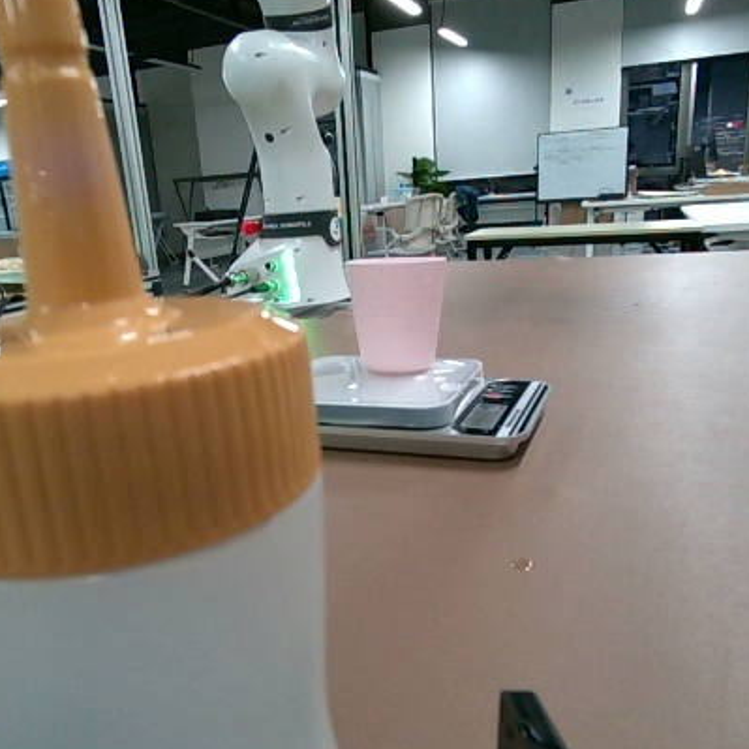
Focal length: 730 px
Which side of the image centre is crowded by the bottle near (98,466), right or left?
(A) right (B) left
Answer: (B)
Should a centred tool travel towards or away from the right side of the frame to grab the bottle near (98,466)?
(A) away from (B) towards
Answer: (A)
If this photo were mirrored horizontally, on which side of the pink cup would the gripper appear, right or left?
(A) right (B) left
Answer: (A)
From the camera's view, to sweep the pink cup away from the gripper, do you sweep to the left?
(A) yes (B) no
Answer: (B)
